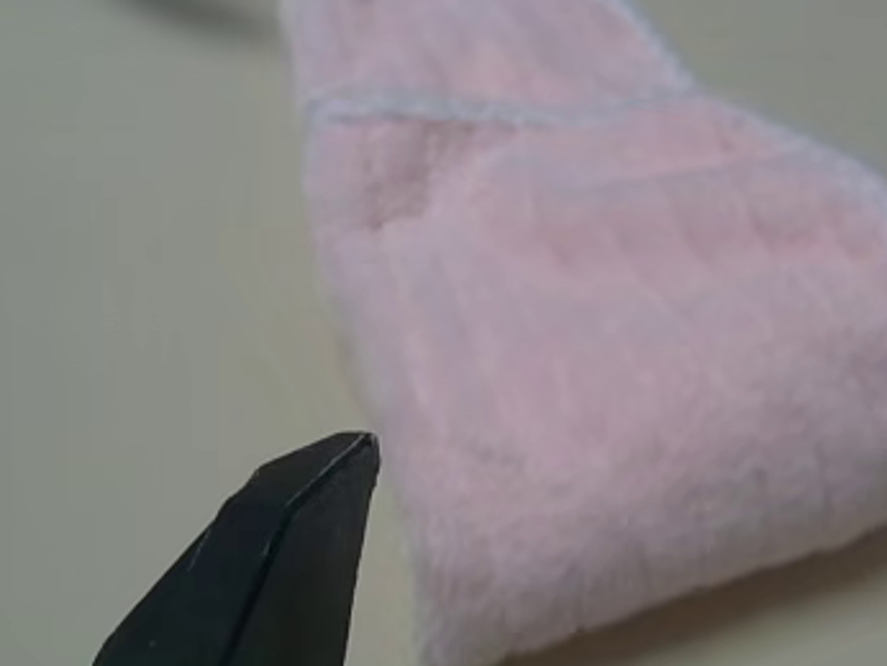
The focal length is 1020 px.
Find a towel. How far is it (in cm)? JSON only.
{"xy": [657, 334], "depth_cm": 19.0}
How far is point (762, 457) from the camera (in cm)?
17.6
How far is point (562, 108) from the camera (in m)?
0.27
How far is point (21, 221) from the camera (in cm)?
25.3
